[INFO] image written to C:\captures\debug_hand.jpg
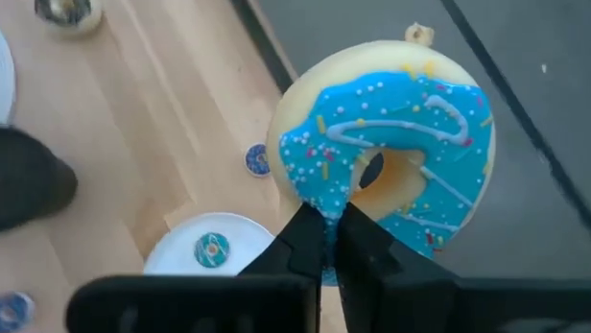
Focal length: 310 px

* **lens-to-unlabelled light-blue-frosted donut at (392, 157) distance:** 4 inches
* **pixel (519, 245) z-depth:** 56 inches
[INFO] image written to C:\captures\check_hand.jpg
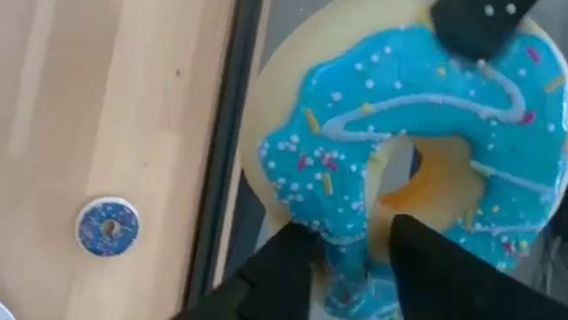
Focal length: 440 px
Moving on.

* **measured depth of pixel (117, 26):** 15 inches
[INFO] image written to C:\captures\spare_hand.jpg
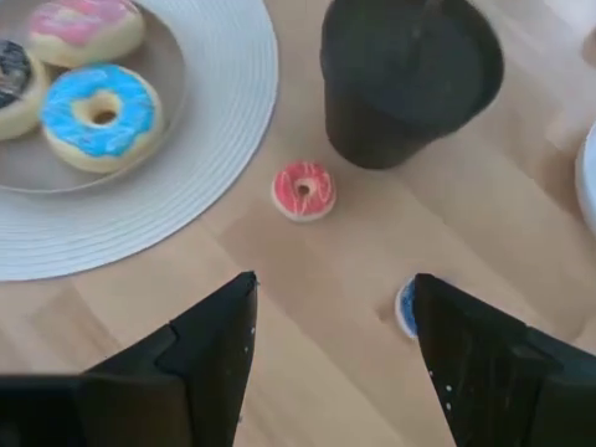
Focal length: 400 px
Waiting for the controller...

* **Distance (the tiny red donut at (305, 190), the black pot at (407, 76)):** 4 inches
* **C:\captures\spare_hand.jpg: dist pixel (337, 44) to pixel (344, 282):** 7 inches
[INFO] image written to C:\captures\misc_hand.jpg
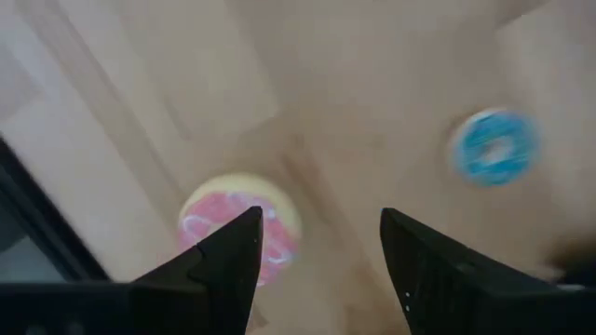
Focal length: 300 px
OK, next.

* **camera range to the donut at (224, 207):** 8 inches
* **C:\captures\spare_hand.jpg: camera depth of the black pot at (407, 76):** 10 inches
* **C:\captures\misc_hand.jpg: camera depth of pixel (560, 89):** 8 inches
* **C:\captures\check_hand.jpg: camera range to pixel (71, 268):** 14 inches
